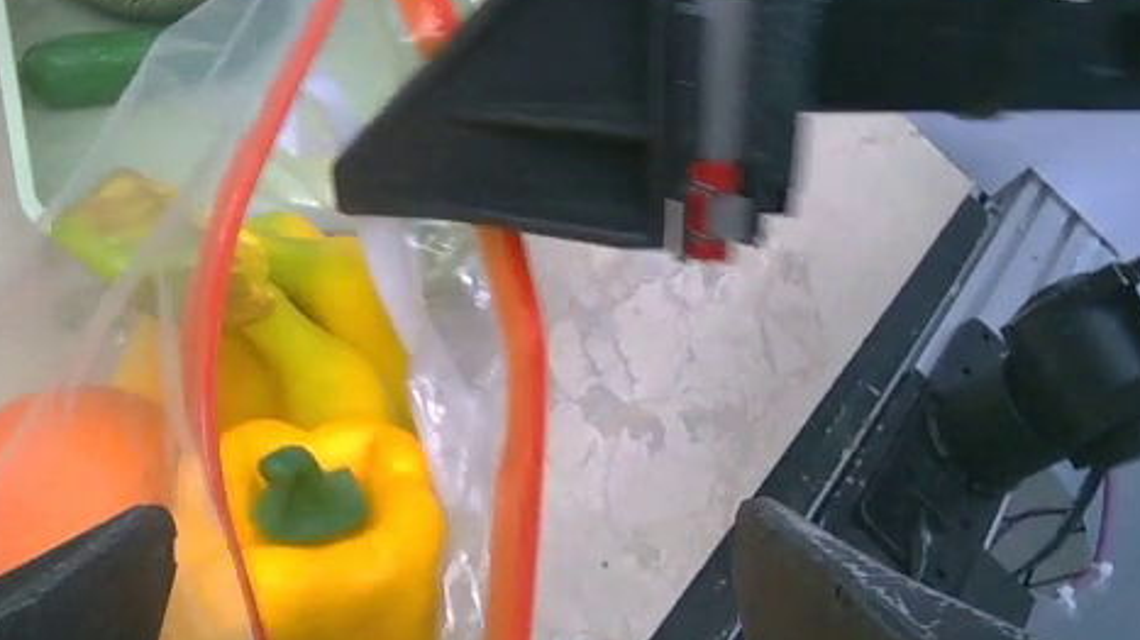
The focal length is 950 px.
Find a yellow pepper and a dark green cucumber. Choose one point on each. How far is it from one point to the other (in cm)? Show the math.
Yellow pepper: at (340, 523), depth: about 20.6 cm
Dark green cucumber: at (76, 72), depth: about 41.8 cm
Difference across the image: about 22.5 cm
Depth difference = 41.8 - 20.6 = 21.2 cm
Distance = sqrt(difference across the image^2 + depth difference^2) = sqrt(22.5^2 + 21.2^2) = 30.9 cm
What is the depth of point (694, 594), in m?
0.443
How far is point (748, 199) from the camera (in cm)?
17.2
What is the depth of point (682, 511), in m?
0.462
